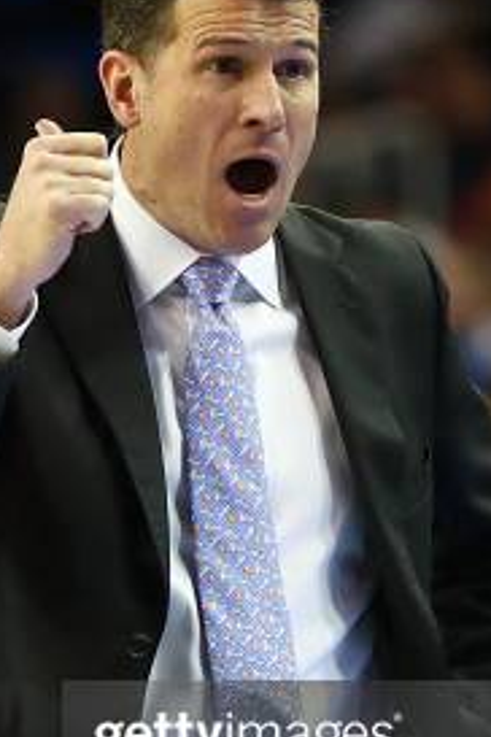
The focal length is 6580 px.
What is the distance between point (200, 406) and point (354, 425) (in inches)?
6.2

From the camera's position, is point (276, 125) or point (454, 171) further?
point (454, 171)

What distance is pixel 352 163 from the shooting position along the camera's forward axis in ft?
77.0

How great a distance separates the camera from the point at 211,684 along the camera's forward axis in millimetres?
5894

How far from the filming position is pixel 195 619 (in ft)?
19.6

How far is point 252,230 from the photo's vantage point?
607cm

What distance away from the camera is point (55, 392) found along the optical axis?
237 inches

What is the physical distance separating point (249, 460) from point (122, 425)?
141 mm

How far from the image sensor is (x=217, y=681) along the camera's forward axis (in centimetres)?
589

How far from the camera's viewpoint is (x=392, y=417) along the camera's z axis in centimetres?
622

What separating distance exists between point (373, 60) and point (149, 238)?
63.9 ft

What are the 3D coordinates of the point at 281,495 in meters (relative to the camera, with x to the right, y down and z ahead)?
(0.03, 0.12, 6.10)

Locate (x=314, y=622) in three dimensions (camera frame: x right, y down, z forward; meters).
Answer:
(0.06, 0.23, 6.07)

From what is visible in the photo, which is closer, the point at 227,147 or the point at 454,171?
the point at 227,147

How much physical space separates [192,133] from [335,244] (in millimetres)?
559

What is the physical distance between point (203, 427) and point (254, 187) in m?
0.23

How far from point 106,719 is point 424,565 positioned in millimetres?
470

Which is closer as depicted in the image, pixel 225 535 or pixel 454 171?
pixel 225 535

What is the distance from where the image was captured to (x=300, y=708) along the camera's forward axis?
5.95 metres

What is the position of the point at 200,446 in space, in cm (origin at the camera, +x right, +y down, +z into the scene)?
(-4, 7, 604)

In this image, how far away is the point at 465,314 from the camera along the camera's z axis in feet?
67.5
